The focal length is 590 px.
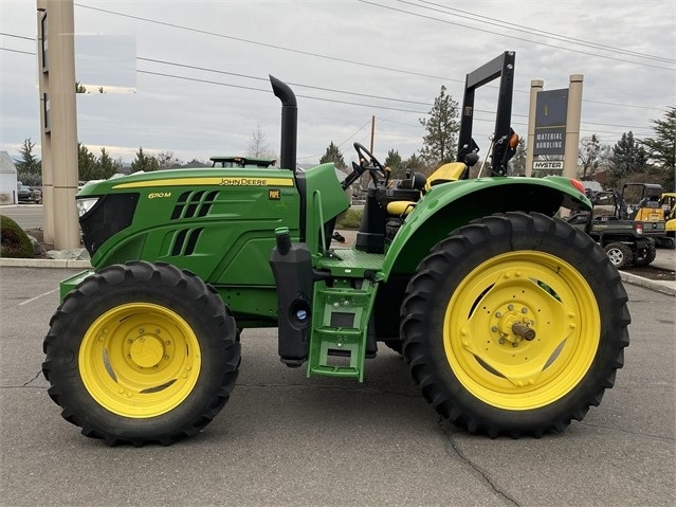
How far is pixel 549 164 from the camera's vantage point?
1700 centimetres

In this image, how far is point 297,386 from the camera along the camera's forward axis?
4.36 metres

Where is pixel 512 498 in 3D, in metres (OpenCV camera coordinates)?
(0.83, 1.17, 2.80)

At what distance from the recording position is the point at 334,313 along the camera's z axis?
3555 mm

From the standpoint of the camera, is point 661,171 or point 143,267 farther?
point 661,171

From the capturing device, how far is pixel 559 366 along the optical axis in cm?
358

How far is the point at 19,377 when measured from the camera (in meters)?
4.57

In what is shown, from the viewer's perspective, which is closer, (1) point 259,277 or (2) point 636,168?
(1) point 259,277

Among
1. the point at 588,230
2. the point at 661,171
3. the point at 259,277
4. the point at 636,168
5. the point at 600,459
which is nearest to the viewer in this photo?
the point at 600,459

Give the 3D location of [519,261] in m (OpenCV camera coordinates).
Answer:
(1.10, 0.05, 3.54)

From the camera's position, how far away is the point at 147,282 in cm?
327

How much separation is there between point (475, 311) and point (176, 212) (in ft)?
6.53

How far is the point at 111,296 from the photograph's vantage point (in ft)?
10.7

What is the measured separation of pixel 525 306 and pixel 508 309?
0.11m

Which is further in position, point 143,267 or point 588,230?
point 588,230

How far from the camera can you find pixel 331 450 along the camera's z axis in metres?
3.28

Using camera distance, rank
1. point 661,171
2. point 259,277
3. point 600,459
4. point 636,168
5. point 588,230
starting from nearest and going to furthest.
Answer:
point 600,459 < point 259,277 < point 588,230 < point 661,171 < point 636,168

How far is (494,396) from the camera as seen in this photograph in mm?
3494

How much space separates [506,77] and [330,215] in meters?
1.48

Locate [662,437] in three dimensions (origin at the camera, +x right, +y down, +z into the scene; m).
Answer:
(1.97, 1.11, 3.55)

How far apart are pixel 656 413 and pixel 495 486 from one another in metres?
1.76

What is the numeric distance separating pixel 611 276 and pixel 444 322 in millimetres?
1023

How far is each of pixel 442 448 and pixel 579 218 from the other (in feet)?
36.9
